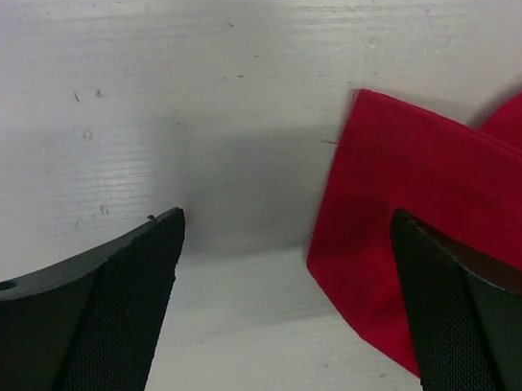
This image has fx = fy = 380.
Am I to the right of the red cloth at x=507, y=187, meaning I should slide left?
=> no
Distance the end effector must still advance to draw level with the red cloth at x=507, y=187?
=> ~6 millimeters
